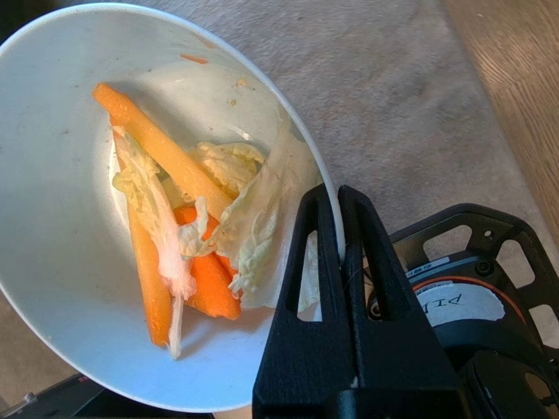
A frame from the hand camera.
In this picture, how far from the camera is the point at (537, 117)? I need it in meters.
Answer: 0.684 meters
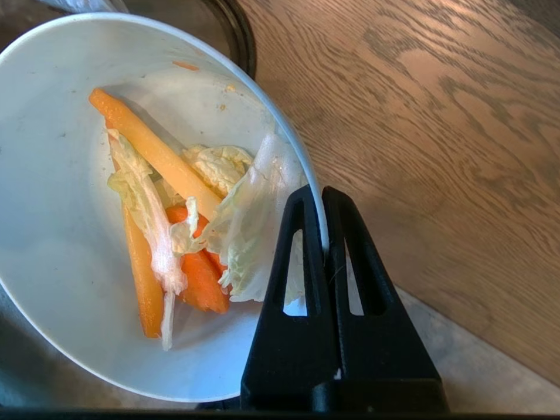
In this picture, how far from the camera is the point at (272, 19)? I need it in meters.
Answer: 0.528 meters
